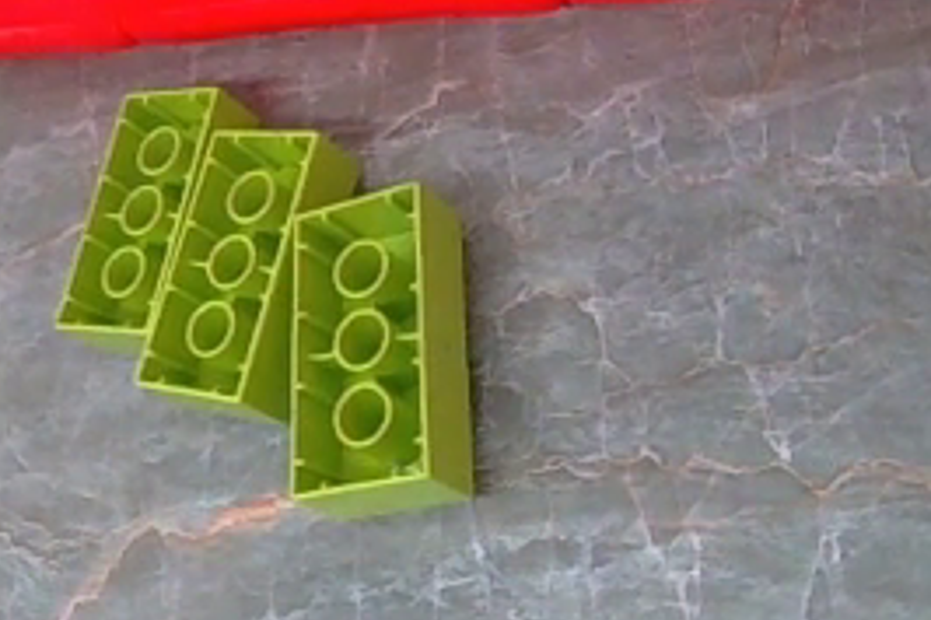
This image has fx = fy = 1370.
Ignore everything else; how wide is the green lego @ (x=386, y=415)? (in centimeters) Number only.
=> 3.5
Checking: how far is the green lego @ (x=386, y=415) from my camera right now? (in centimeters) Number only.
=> 26.9
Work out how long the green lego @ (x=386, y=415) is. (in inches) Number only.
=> 2.6
